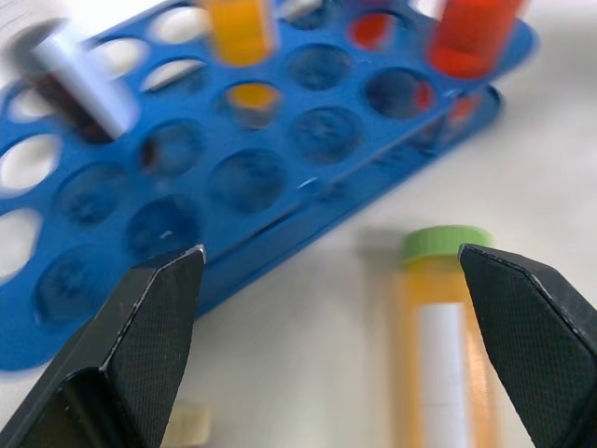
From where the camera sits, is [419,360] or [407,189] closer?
[419,360]

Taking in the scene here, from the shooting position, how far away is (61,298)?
126 millimetres

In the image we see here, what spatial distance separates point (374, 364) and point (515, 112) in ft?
0.47

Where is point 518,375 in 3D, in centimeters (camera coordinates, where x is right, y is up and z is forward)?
(4.5, -3.1, 7.5)

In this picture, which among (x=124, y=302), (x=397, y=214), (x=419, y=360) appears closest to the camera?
(x=124, y=302)

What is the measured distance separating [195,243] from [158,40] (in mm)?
101

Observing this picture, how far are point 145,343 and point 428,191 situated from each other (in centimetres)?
14.5

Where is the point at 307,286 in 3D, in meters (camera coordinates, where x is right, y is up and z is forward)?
(0.004, -0.026, 0.162)

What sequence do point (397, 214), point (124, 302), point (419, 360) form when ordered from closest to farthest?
point (124, 302) < point (419, 360) < point (397, 214)

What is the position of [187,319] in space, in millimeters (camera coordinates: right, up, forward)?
(-25, -22, 85)

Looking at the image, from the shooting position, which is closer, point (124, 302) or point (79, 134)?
point (124, 302)

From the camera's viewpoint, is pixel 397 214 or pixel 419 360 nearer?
pixel 419 360

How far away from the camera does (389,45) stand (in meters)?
0.15

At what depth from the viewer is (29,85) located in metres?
0.12

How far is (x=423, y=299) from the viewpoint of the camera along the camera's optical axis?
0.441 feet

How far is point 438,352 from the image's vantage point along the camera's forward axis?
0.12 meters

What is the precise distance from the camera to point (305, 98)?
146 millimetres

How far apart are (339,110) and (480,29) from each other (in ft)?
0.18

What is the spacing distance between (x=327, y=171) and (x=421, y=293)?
0.06 meters

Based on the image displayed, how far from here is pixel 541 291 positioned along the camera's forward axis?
2.68 inches

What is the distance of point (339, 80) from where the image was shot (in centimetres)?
15.0

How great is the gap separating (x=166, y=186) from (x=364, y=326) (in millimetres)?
97

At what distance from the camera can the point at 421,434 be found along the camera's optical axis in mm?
120
